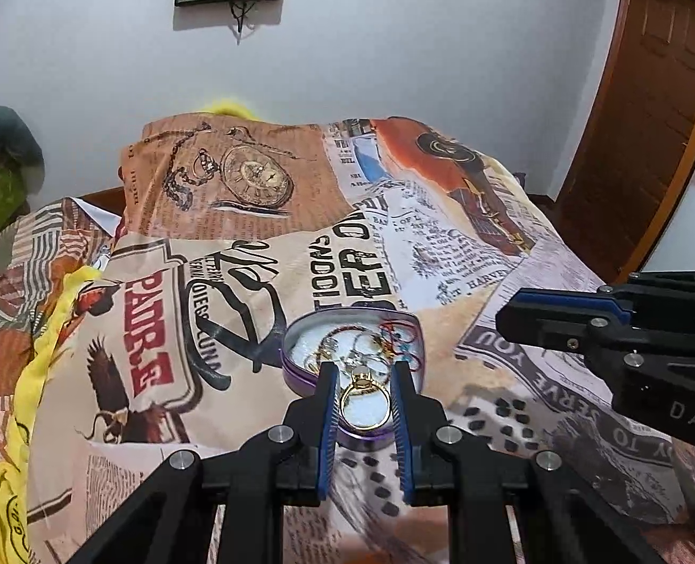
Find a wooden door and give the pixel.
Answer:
(648, 106)

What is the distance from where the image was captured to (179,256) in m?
0.401

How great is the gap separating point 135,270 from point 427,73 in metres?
1.438

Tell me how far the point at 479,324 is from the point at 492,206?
0.386m

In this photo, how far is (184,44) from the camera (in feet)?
2.902

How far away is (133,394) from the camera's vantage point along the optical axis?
0.185m

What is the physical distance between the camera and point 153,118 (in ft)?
3.409

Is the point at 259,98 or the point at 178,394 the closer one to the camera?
the point at 178,394

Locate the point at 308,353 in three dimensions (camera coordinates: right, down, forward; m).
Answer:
(-0.027, 0.049, 0.220)

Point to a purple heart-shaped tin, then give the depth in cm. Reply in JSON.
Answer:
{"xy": [297, 370], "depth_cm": 20.4}

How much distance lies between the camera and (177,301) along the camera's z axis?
0.242 m

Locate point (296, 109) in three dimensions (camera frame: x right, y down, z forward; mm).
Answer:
(-223, -725, 1233)

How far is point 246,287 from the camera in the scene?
0.279 metres

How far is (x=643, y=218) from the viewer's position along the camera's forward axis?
4.052 feet

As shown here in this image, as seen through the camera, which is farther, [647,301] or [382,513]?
[382,513]

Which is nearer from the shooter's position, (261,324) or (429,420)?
(429,420)

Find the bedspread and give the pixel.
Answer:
(238, 245)

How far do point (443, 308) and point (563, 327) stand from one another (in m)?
0.182

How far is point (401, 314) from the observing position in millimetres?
242

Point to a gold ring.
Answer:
(364, 404)

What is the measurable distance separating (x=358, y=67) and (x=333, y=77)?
116 millimetres

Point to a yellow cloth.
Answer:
(19, 426)
